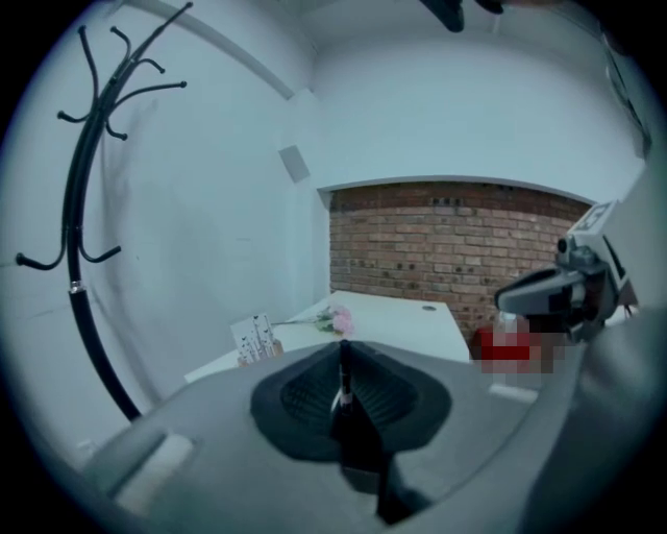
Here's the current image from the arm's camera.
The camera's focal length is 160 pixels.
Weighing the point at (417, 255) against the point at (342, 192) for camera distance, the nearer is the point at (417, 255).
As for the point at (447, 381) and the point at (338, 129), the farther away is the point at (338, 129).
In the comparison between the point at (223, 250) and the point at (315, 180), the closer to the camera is the point at (223, 250).
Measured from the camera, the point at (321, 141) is 90 cm away.
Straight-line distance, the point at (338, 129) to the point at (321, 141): 14 cm.
